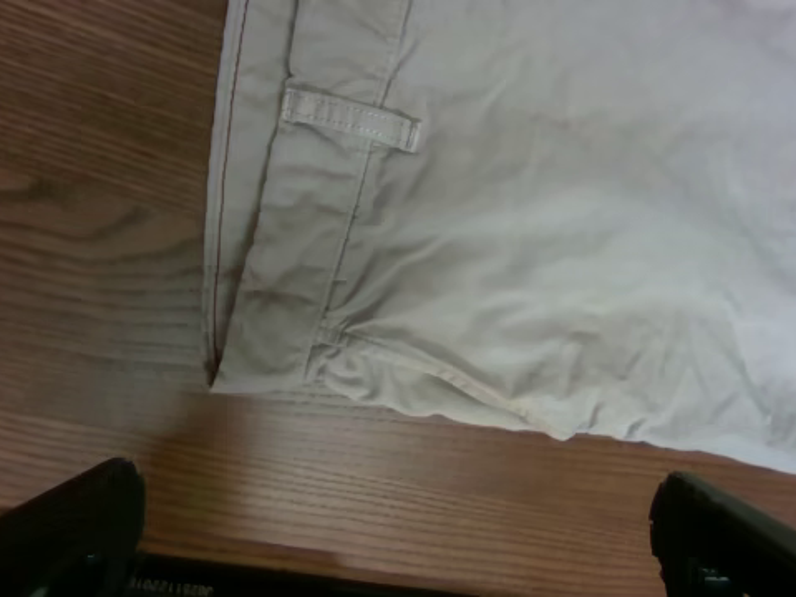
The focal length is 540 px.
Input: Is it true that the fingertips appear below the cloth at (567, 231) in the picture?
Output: yes
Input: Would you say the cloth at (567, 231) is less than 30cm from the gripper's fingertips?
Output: yes
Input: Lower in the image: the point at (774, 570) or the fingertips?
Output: the point at (774, 570)
